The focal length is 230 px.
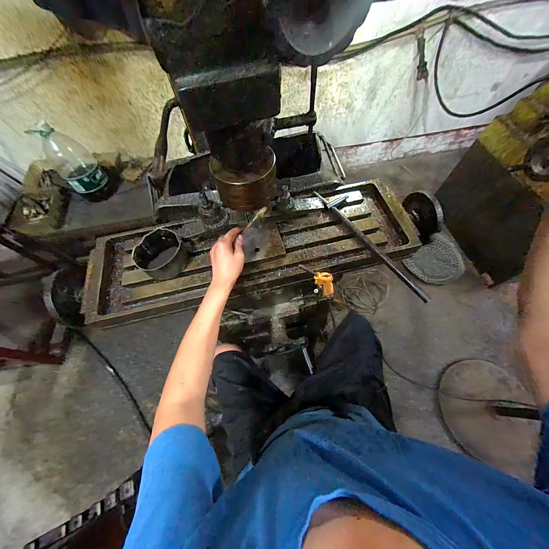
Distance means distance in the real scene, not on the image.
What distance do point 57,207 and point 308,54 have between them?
5.068 feet

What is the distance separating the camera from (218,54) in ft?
0.84

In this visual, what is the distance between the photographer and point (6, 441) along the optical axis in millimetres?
1183

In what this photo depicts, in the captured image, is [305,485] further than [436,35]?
No

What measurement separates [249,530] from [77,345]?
1.66m

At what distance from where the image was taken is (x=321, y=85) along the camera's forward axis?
139.6 cm

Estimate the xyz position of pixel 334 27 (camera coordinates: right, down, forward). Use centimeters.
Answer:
(6.0, -24.8, 23.3)

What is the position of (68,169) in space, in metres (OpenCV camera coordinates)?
(-1.050, -0.533, 1.182)

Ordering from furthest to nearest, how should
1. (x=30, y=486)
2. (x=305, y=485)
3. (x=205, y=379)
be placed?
(x=30, y=486), (x=205, y=379), (x=305, y=485)

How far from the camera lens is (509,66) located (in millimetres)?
1408

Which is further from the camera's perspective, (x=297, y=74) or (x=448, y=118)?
(x=448, y=118)

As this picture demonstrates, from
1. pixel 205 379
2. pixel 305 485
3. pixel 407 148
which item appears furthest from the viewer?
pixel 407 148

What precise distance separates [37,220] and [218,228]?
51.72 inches

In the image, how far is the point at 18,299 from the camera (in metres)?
1.40

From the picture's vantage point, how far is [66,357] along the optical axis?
135.3cm

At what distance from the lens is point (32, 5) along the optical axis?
933 mm

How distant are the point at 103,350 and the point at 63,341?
1.080 feet

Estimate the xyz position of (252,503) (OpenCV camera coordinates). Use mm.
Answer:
(-24, 241, 245)

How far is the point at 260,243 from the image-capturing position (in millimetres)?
573

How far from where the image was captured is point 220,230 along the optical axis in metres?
0.55

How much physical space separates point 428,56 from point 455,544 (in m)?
1.96

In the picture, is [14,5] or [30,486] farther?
[30,486]

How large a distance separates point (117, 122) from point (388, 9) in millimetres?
1533
